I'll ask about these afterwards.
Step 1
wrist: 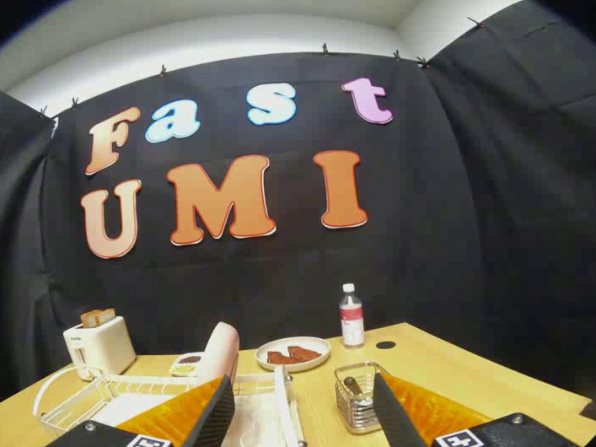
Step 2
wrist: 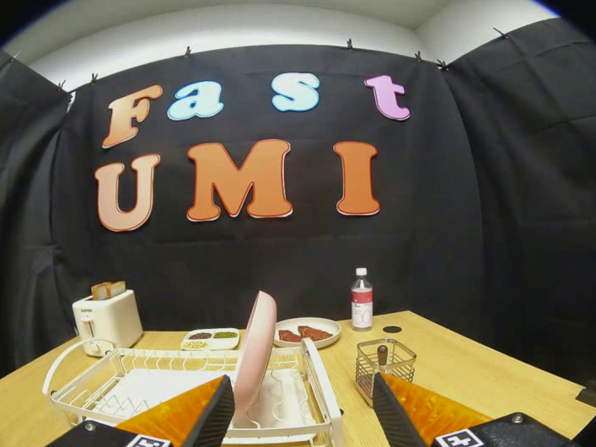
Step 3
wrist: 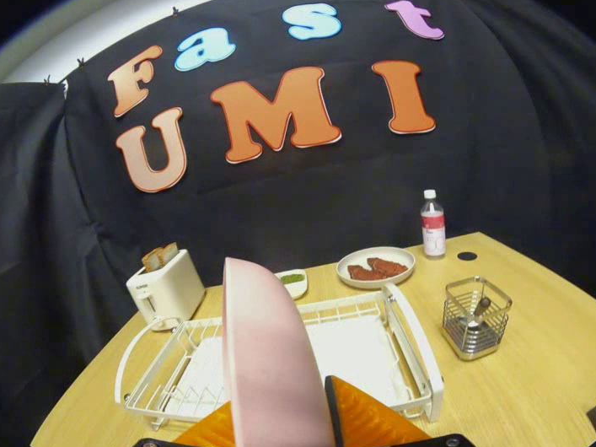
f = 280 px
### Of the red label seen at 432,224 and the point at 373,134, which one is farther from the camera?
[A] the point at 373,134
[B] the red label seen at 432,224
[A]

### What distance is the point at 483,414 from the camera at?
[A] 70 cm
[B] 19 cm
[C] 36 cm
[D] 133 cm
[B]

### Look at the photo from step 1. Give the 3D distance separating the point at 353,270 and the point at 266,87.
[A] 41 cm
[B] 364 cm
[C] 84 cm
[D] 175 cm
[C]

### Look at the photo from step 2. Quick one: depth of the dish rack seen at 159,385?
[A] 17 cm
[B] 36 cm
[B]

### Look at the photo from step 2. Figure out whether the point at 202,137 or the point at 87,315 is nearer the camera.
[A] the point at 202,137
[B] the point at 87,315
[B]

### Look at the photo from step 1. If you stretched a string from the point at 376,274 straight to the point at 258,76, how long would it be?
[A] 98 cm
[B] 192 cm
[A]

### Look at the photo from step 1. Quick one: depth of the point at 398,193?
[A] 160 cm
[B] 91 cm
[B]

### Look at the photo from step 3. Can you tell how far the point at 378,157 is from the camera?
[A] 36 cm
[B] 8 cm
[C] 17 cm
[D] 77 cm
[D]

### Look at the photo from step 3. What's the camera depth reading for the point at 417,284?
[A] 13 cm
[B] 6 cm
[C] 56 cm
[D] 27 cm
[C]

